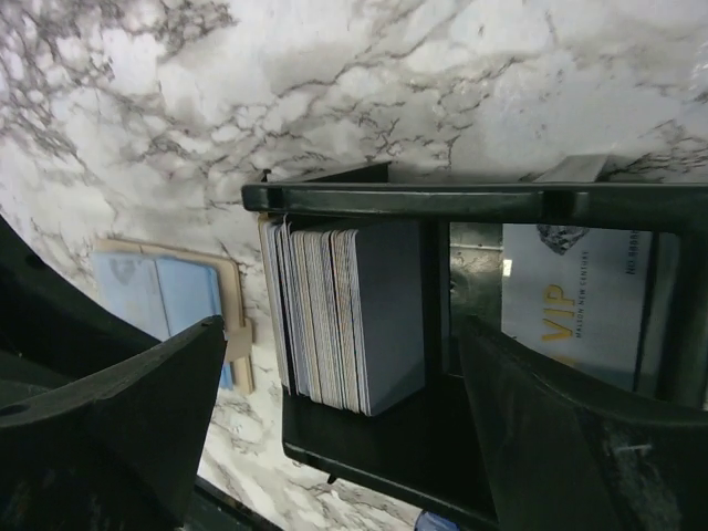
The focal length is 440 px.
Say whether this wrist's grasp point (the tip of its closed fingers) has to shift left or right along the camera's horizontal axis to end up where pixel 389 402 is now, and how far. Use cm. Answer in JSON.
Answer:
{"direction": "right", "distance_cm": 2.0}

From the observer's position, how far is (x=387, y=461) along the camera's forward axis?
0.17 metres

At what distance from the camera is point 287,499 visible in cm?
34.5

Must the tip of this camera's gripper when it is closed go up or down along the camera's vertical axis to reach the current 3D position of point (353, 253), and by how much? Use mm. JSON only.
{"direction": "up", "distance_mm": 25}

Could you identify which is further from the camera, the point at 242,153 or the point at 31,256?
the point at 242,153

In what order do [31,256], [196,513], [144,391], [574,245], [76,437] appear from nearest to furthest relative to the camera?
1. [76,437]
2. [144,391]
3. [574,245]
4. [31,256]
5. [196,513]

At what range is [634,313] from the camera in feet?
0.56

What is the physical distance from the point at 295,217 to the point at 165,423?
10.0 cm

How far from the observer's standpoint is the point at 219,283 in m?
0.30

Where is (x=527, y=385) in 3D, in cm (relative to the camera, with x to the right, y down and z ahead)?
(3.5, 2.4, 8.8)

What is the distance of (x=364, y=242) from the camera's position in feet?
0.56

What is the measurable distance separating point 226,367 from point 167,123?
0.17m

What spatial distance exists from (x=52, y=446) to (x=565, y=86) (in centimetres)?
18.4

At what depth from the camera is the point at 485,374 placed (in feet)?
0.39

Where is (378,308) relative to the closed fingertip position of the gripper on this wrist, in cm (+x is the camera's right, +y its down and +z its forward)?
(1.5, -0.3, 3.3)

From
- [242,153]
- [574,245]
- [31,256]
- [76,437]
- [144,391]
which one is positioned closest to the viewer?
[76,437]

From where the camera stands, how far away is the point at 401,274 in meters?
0.19

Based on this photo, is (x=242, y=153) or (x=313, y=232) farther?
(x=242, y=153)

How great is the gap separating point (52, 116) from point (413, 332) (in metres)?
0.35

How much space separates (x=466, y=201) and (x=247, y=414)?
0.942 ft

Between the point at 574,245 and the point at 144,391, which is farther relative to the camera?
the point at 574,245

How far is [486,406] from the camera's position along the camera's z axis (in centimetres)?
11.8

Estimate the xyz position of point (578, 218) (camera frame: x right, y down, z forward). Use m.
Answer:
(0.052, -0.012, 0.102)

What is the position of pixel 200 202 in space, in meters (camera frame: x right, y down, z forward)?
(-0.105, -0.044, 0.289)

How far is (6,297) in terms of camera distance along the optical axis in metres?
0.18

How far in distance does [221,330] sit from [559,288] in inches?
5.35

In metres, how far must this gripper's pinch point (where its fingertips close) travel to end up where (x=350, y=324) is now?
0.03
